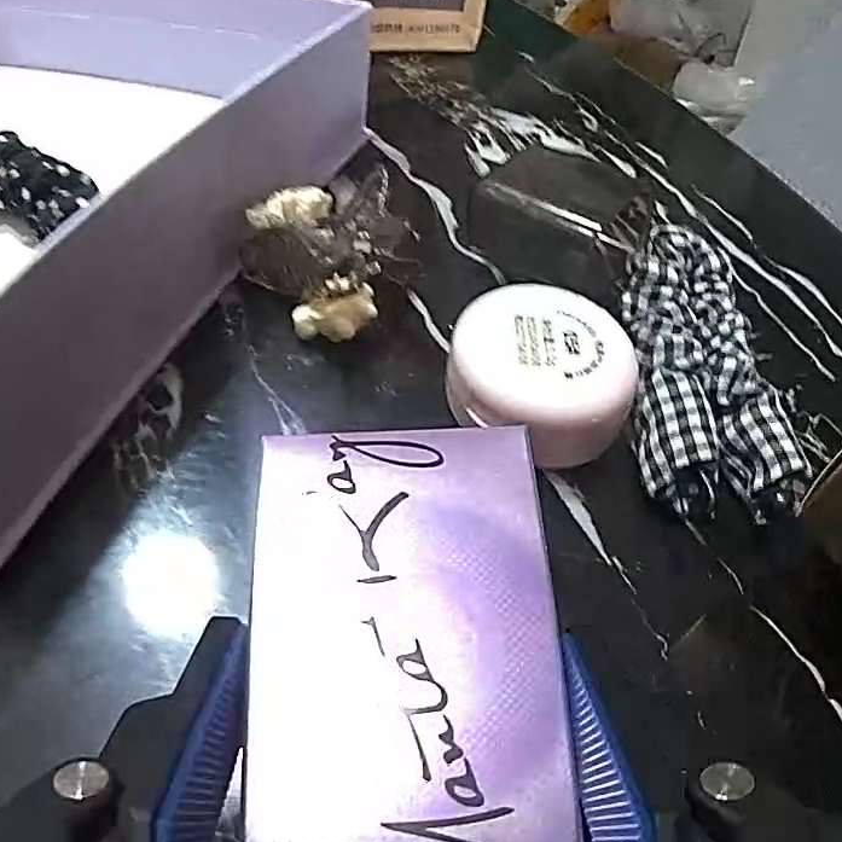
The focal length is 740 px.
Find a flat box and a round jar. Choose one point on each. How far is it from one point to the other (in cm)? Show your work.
Flat box: pixel (405, 692), depth: about 10.7 cm
Round jar: pixel (546, 369), depth: about 17.8 cm
Offset across the image: about 6.6 cm
Depth offset = 17.8 - 10.7 = 7.1 cm
Distance = sqrt(offset across the image^2 + depth offset^2) = sqrt(6.6^2 + 7.1^2) = 9.7 cm
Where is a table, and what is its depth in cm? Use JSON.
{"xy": [649, 175], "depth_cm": 28.5}
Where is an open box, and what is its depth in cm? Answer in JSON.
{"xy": [12, 303], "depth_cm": 13.5}
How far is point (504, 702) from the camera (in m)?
0.106
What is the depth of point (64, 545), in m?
0.163
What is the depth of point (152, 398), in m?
0.192
